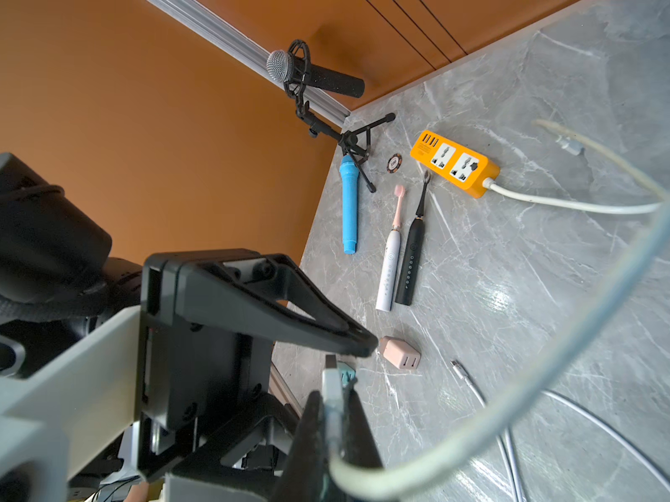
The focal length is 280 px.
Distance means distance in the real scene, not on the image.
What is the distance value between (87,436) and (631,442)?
37.2 centimetres

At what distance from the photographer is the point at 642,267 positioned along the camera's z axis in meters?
0.26

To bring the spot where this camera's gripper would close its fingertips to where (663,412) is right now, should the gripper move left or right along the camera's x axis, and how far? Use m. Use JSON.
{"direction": "right", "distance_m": 0.261}

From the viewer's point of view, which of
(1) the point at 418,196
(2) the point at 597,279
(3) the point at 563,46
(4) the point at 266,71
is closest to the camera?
(2) the point at 597,279

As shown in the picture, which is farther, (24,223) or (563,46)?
(563,46)

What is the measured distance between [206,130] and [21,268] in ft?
2.17

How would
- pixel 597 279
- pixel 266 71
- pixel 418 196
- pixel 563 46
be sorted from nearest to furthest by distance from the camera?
pixel 597 279 → pixel 563 46 → pixel 418 196 → pixel 266 71

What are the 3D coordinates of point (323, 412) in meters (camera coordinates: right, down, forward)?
(-0.004, 0.044, 0.083)

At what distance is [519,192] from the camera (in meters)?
0.36

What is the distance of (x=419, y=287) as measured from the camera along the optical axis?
0.45 metres

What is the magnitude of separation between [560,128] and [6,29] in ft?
3.06

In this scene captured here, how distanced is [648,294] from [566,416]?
12.6 centimetres

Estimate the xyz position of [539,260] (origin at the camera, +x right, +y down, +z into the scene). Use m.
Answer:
(0.235, 0.010, 0.326)

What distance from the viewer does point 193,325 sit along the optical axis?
5.03 inches

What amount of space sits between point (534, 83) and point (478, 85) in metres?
0.10

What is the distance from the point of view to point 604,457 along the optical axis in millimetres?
248

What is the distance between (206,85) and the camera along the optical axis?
2.253 feet

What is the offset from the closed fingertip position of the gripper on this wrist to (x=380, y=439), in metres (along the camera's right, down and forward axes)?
(0.069, 0.223, 0.346)

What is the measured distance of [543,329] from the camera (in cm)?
30.6

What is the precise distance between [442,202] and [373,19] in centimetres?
35.2

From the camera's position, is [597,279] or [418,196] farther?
[418,196]

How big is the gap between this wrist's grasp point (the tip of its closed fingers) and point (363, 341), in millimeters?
29

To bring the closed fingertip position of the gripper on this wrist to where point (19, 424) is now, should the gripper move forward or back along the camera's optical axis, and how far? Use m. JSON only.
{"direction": "back", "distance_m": 0.021}

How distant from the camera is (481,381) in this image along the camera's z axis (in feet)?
1.13

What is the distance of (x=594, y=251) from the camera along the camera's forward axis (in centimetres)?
28.7

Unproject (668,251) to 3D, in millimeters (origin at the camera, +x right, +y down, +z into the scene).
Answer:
(291, 0, 248)

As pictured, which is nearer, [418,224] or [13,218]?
[13,218]
